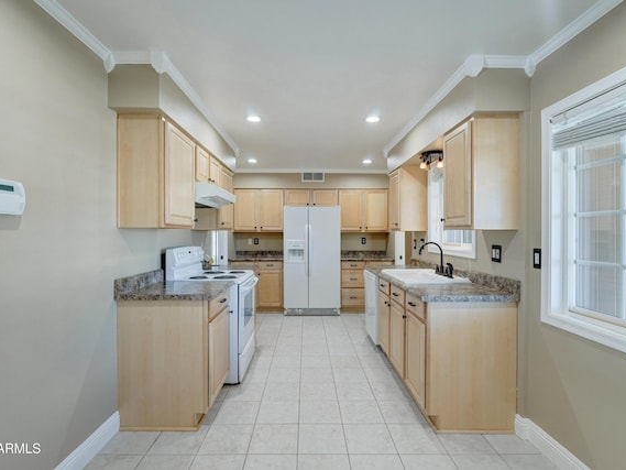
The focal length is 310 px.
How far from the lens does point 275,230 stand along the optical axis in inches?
223

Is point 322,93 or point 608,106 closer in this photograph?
point 608,106

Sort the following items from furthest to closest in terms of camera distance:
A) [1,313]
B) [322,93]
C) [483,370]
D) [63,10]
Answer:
[322,93] → [483,370] → [63,10] → [1,313]

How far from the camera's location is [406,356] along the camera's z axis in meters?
2.54

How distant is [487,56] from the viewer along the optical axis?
6.65 ft

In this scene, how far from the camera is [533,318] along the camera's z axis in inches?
79.3

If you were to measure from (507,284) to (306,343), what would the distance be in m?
2.42

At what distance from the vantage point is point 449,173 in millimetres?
2445

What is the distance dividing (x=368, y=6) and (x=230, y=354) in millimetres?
2693

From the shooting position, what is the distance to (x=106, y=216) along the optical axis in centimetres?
205

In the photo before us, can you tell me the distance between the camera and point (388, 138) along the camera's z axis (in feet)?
12.3

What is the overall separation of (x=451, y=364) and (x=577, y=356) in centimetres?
68

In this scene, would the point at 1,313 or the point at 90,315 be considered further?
the point at 90,315

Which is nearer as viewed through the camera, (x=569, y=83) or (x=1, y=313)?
(x=1, y=313)

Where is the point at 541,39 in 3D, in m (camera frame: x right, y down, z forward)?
(1.35, -1.15, 1.83)

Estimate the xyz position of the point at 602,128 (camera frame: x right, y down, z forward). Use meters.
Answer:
(1.45, -0.53, 1.56)

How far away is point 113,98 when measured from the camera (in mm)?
2064

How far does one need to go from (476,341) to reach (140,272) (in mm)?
2505

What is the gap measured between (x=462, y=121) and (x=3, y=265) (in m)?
2.74

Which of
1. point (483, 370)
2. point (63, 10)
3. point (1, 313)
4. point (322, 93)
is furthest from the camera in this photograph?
point (322, 93)

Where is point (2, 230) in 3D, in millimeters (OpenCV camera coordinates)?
(-1338, -19, 1349)

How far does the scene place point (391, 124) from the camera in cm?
329

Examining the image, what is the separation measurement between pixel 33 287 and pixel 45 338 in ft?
0.88
